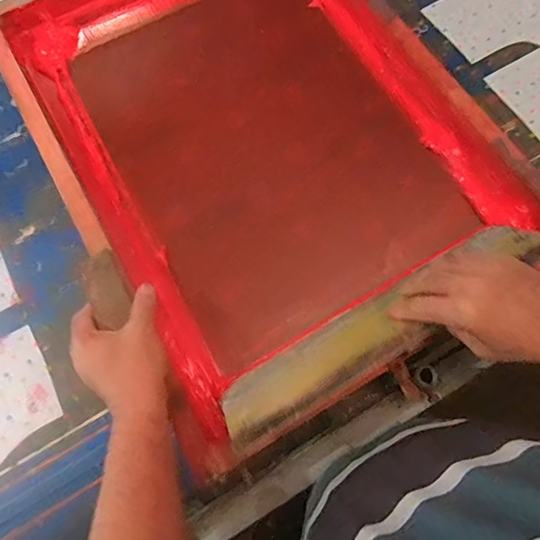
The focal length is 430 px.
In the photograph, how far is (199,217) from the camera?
22.18 inches

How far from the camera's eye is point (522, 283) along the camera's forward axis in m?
0.37

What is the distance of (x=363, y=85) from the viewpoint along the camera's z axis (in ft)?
1.99

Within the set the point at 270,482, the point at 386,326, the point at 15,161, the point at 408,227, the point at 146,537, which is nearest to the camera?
the point at 146,537

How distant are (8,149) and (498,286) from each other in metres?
0.64

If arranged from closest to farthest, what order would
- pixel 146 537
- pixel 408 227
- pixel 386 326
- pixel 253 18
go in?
pixel 146 537, pixel 386 326, pixel 408 227, pixel 253 18

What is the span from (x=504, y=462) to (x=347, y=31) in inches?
23.24

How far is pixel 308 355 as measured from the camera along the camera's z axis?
47.3 cm

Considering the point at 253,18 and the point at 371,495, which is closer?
the point at 371,495

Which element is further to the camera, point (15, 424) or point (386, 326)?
point (15, 424)

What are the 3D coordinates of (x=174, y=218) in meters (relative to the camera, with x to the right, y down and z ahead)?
(-0.124, -0.069, 0.570)

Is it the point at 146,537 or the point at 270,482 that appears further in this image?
the point at 270,482

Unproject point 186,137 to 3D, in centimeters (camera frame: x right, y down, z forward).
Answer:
(-11.4, -18.4, 59.3)

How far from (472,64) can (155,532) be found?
27.80 inches

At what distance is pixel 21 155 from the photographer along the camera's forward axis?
0.61m

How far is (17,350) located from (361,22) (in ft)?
2.12

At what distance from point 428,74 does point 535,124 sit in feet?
0.56

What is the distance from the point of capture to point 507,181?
1.745 ft

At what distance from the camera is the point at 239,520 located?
50.0 cm

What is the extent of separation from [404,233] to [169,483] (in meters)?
0.38

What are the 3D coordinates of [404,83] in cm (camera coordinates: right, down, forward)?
(19.2, -26.6, 60.4)

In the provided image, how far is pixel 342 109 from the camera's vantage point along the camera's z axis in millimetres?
593

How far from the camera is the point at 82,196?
0.55m
